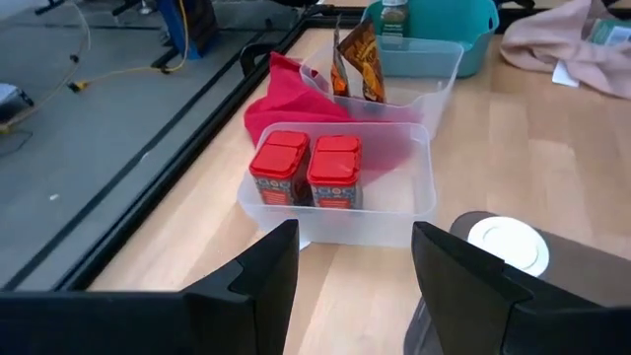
The surface at <8, 193> is how far from the camera?
180.2 centimetres
I'd like the distance from the camera to the surface at <375, 308>.
28.9 centimetres
The surface at <440, 248> and the surface at <68, 17>: which is further from the camera?
the surface at <68, 17>
In this picture, how far from the camera is the surface at <236, 25>?
313.1 centimetres
Estimate the distance that separates the surface at <440, 248> and the surface at <68, 17>.
536.6 centimetres
Is the surface at <559, 161> more remote from the camera than the surface at <402, 299>?
yes
